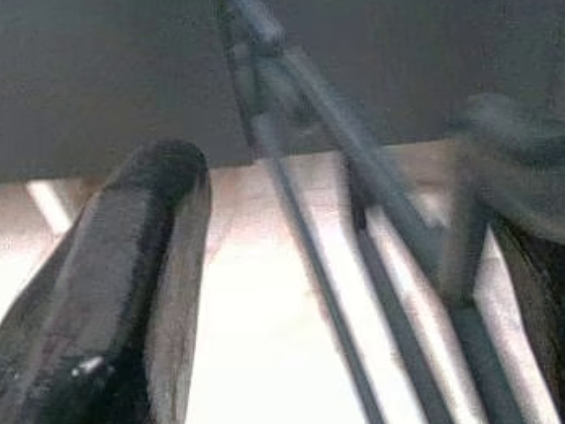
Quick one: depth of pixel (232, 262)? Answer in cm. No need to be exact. The depth is 104 centimeters.
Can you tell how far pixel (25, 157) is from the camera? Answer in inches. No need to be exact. That's 35 inches.
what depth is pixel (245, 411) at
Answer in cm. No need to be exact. It's about 89 centimeters away.
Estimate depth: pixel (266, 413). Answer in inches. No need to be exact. Looks like 35 inches.
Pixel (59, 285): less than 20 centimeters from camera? Yes
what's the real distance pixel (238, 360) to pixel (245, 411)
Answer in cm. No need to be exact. Approximately 8 centimeters.
